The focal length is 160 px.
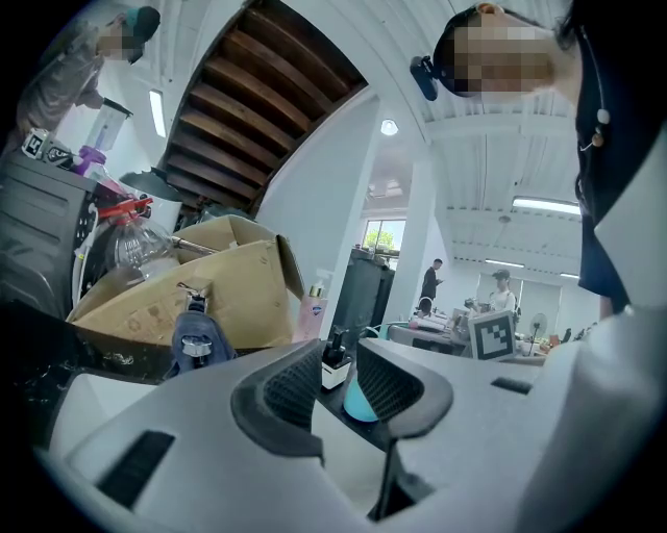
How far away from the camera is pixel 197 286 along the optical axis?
239 millimetres

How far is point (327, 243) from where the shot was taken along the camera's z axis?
0.92 meters

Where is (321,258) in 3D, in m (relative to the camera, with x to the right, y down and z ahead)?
(-0.082, -0.036, 0.925)

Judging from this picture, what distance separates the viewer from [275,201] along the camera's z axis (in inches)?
65.75

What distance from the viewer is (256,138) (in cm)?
126.3

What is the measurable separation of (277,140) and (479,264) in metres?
6.10

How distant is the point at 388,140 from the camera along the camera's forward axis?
1608 mm

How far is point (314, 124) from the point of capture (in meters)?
1.24

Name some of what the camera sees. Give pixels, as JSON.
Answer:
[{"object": "teal bottle", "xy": [359, 402]}]

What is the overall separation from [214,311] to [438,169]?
2.40m

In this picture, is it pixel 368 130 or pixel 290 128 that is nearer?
pixel 368 130

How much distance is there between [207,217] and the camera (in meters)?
0.97

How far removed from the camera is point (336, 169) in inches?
41.77

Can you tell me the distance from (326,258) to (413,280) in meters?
0.87

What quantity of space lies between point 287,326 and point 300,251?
73.5 cm

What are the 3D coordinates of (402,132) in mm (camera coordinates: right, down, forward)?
(669, -1316, 1218)

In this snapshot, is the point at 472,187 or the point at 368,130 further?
the point at 472,187

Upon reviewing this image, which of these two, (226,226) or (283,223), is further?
(283,223)
